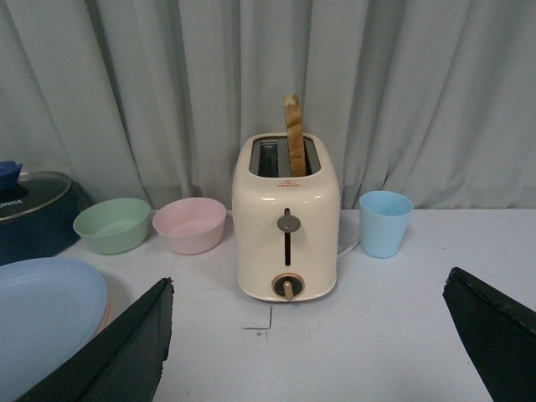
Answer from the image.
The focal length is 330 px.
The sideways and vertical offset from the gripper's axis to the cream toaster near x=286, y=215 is 1.0 centimetres right and 11.9 centimetres down.
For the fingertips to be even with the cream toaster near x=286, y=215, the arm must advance 22.7 centimetres.
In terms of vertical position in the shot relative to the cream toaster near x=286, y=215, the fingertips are further down.
